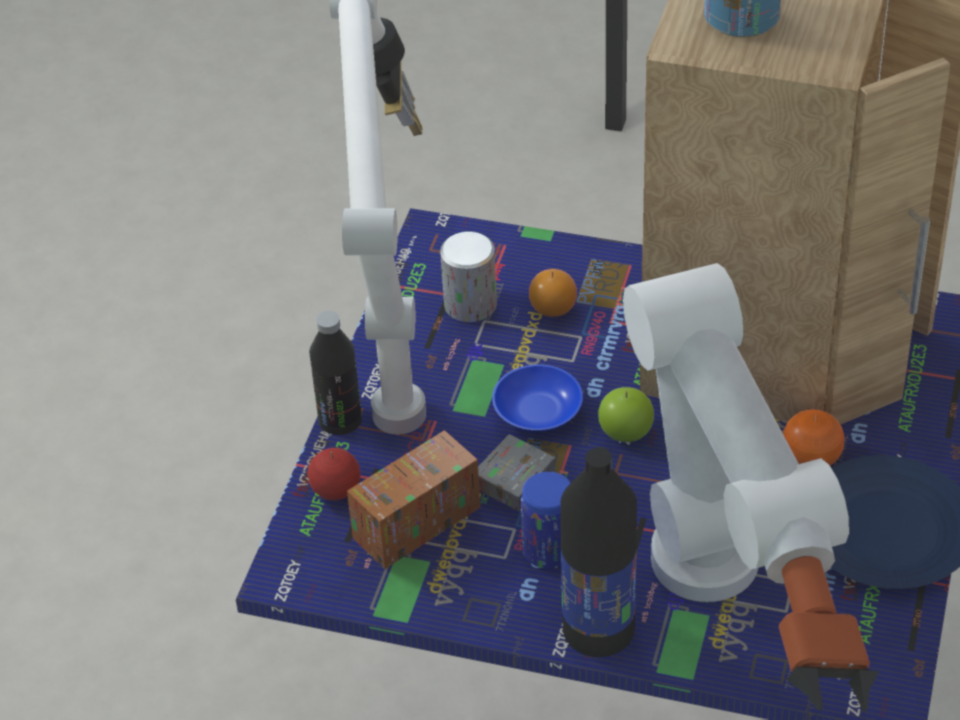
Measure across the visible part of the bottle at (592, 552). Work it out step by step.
Physical size ≈ 8.5 cm
Endpoints: (561, 552), (635, 552)
Size in pixels = 635 - 561 = 74 px
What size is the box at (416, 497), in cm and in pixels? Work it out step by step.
Physical size ≈ 18.6 cm
Endpoints: (353, 538), (476, 459)
Size in pixels = √((476 - 353)² + (538 - 459)²) = 146 px
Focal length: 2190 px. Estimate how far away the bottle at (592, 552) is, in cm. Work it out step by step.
Depth = focal length · physical size / size in pixels = 2190 · 8.5 / 74 = 251.6 cm
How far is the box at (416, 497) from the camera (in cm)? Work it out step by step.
Depth = focal length · physical size / size in pixels = 2190 · 18.6 / 146 = 279.0 cm
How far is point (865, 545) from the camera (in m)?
2.74
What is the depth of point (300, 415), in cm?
407.8
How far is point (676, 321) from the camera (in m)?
2.51
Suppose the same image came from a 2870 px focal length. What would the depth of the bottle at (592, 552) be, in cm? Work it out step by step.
Depth = focal length · physical size / size in pixels = 2870 · 8.5 / 74 = 329.7 cm
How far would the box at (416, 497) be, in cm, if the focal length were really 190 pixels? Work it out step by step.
Depth = focal length · physical size / size in pixels = 190 · 18.6 / 146 = 24.2 cm
